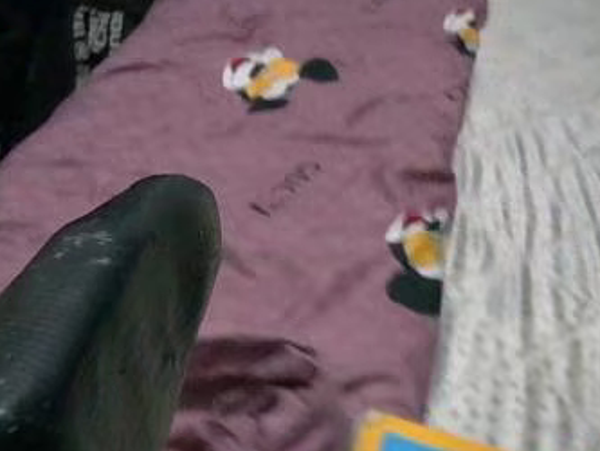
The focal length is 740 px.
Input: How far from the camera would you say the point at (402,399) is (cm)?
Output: About 50.6 centimeters.
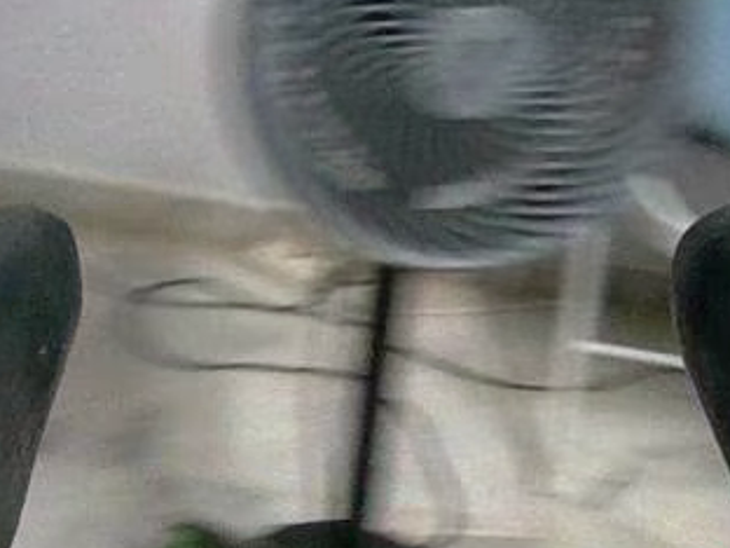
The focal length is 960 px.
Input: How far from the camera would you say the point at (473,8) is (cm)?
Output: About 49.3 centimeters.
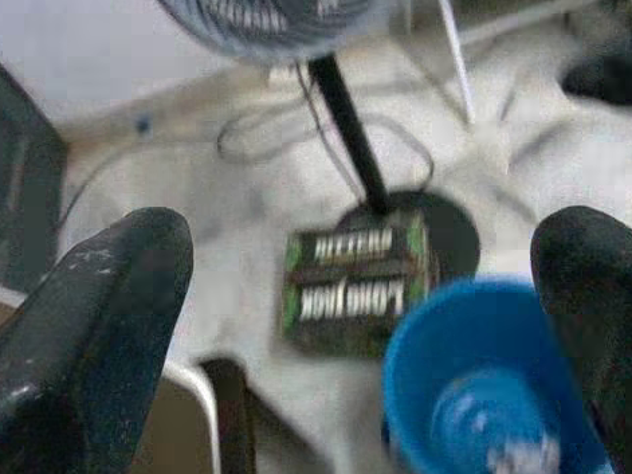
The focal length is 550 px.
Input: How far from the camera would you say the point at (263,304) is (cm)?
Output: About 100.0 centimeters.
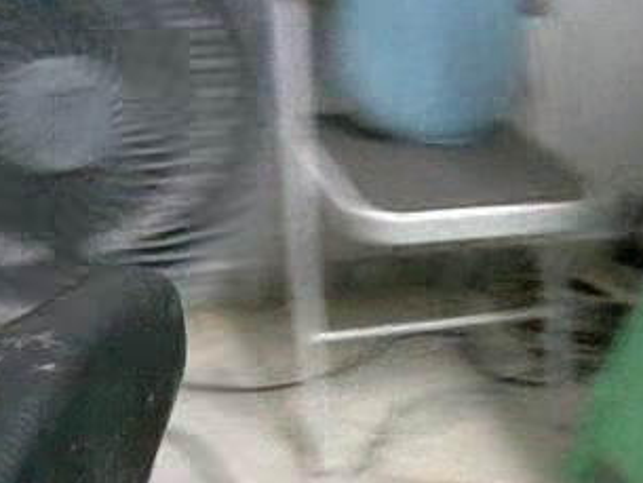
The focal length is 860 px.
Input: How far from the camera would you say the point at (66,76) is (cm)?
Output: About 48.0 centimeters.
